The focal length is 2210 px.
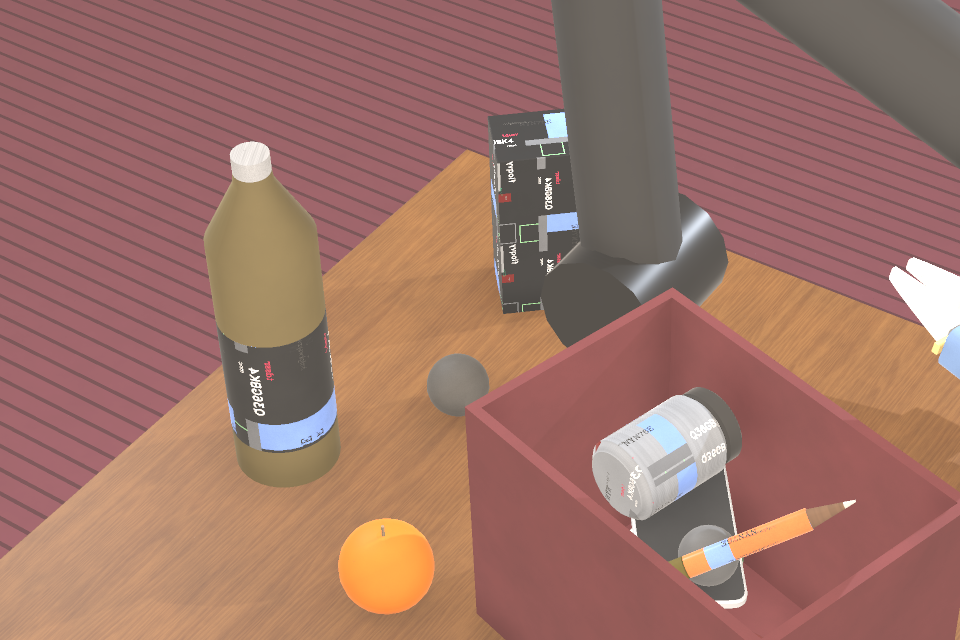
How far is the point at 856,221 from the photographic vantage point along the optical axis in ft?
11.163

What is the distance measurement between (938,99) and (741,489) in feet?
1.223

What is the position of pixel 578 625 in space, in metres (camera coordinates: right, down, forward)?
(0.071, 0.219, 1.582)

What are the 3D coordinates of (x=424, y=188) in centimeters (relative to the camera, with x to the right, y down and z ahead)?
(-5.3, -12.7, 212.8)

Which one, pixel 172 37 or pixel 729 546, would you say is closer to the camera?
pixel 729 546

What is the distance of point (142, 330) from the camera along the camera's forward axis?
3271 mm

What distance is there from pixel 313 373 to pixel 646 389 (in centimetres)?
27.0

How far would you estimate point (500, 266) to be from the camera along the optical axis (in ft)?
6.419

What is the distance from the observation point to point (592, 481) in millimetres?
1711

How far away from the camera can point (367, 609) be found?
1698 millimetres

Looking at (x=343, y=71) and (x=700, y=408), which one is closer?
(x=700, y=408)

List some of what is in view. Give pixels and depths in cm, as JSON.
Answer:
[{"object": "ball", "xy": [456, 383], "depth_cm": 184.9}, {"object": "bottle", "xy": [272, 326], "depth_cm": 171.3}]

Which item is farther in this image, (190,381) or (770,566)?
(190,381)

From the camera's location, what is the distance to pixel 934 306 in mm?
1811

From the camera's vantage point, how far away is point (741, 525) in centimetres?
172.0

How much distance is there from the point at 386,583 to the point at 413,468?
18.2cm

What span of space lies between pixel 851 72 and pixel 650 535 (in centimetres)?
36.0

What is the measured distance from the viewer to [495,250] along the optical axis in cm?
199.6
